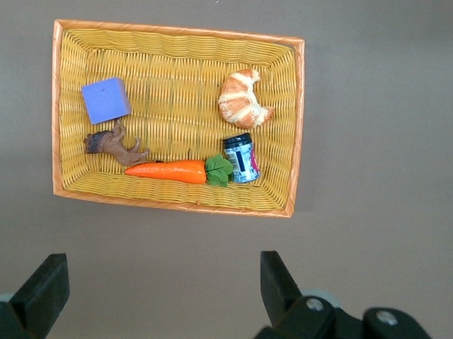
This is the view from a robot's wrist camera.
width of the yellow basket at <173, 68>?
39.3 cm
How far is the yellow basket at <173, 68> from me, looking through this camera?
56.8 cm
